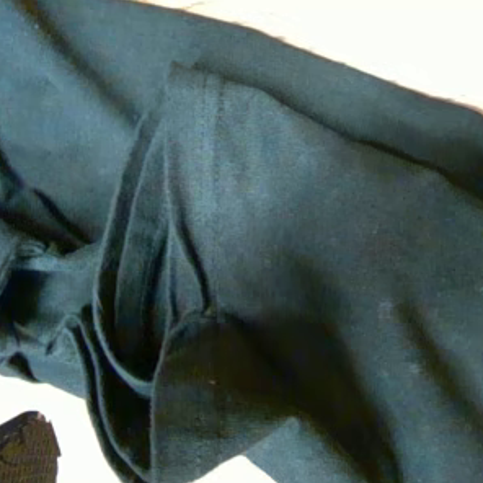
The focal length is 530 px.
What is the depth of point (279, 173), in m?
0.203
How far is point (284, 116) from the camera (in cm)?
19.8
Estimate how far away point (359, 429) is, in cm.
21.8
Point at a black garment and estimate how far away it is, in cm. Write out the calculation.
Location: (123, 208)
Opposite edges: (120, 475), (210, 22)
Apparent span = sqrt((210 - 120)^2 + (475 - 22)^2) = 462 px
True span ≈ 19.5 cm
Distance = focal length * true span / apparent span = 530 * 19.5 / 462 = 22.4 cm
